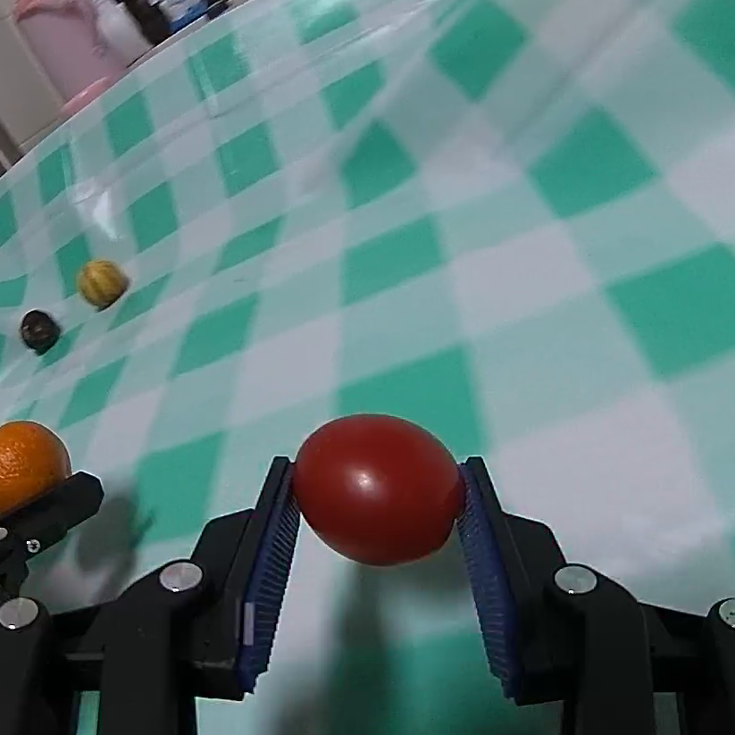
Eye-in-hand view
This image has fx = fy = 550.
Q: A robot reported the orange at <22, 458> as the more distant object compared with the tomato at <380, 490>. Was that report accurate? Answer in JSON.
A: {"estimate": "yes"}
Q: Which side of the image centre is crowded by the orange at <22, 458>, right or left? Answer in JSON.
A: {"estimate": "left"}
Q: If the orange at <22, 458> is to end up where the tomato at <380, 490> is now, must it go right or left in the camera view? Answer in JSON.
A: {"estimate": "right"}
